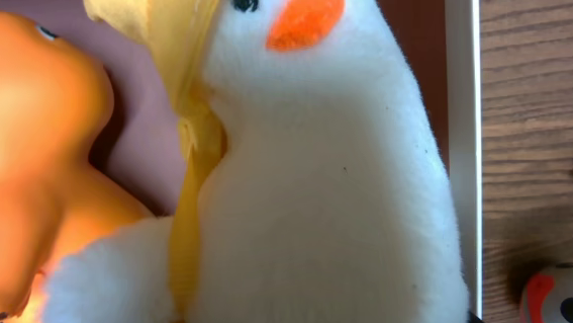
Which is closer to the end-of-arm tool, the orange toy at 40,152 or the white plush bird at 323,204?
Answer:
the white plush bird
